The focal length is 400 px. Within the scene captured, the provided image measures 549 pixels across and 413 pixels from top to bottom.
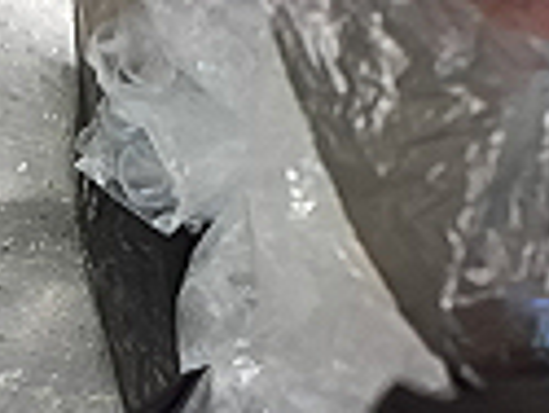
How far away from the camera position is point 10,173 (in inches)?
11.07

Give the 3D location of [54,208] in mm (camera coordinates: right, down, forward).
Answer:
(-166, 2, 299)

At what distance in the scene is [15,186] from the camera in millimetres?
282

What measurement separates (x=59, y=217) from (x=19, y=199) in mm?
29

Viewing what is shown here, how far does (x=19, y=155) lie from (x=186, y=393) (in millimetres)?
261

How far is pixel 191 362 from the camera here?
0.512ft

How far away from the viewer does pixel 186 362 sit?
6.25 inches

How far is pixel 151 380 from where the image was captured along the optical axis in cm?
23.4

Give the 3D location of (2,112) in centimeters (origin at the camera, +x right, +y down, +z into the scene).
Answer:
(-19.4, -6.7, 28.1)

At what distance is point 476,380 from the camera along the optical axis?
0.284 ft

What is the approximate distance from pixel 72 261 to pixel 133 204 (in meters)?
0.13

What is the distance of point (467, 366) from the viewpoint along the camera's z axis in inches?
3.75

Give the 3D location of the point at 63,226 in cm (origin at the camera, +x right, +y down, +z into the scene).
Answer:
(-16.1, 1.5, 30.2)

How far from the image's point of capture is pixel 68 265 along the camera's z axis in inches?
11.89

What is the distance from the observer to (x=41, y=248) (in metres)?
0.29
